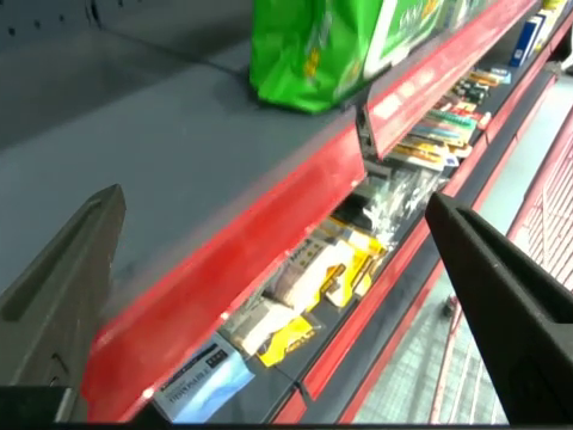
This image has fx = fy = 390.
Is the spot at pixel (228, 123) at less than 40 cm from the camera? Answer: yes
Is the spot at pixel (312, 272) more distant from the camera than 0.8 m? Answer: no
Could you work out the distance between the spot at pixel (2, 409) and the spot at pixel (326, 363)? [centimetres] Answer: 58.7 cm
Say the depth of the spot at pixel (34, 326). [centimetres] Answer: 7.3 cm
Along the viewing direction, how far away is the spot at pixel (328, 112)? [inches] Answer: 10.5 in
